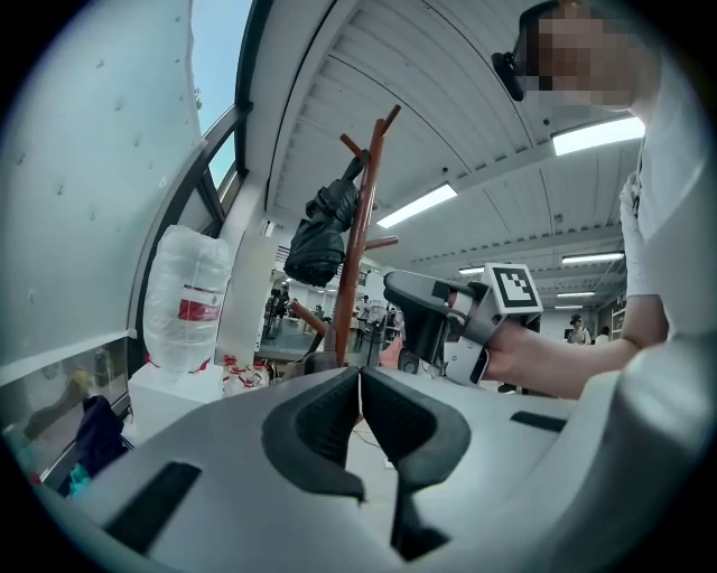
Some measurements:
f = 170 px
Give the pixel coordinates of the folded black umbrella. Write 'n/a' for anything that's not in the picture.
<316, 236>
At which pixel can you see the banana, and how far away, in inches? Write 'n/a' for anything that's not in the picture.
n/a
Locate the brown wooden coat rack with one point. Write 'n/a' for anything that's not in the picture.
<356, 259>
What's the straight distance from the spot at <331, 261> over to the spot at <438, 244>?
141.1 in.
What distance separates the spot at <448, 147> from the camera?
50.6 in.
